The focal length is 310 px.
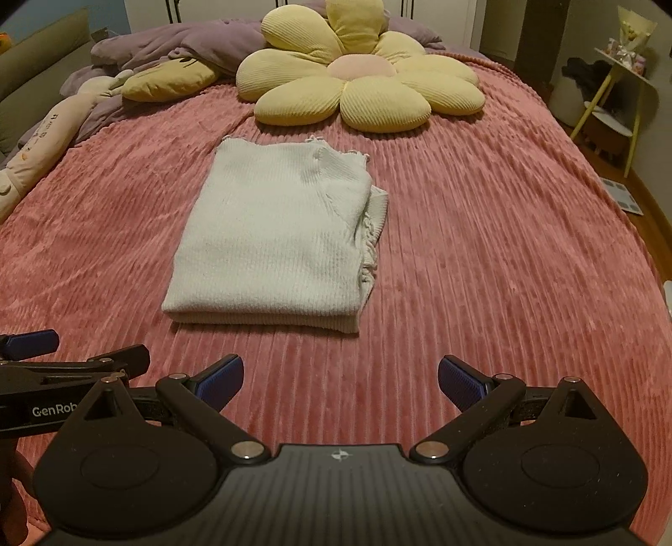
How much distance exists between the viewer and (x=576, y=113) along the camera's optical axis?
141.1 cm

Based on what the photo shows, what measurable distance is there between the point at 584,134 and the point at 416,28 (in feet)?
4.839

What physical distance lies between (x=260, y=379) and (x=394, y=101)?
17.52 inches

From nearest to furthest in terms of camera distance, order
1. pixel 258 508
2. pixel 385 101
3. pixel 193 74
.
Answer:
pixel 258 508 < pixel 385 101 < pixel 193 74

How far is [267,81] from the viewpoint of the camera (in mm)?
542

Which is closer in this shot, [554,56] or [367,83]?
[367,83]

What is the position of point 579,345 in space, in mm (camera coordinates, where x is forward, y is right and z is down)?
(246, 244, 62)

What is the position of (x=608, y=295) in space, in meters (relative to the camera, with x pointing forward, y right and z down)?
(0.278, 0.328, 0.014)

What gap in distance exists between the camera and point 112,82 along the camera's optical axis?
2.094 feet

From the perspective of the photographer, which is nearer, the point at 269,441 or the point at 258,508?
the point at 258,508

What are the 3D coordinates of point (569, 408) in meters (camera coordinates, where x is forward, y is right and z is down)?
(0.070, 0.069, 0.037)

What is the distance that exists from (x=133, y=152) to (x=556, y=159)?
2.682 feet

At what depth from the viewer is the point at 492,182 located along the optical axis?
0.382 metres

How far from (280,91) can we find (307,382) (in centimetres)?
47.6

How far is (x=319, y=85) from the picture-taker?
18.88 inches

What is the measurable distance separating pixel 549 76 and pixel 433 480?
3.485 m

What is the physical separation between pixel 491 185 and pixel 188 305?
0.397 meters

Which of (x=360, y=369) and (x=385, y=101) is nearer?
(x=360, y=369)

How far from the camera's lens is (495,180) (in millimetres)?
383

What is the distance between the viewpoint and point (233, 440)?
5.8cm

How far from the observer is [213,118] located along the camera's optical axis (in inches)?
21.86

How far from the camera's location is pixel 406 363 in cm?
25.9

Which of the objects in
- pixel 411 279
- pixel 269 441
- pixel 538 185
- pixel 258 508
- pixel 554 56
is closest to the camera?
pixel 258 508
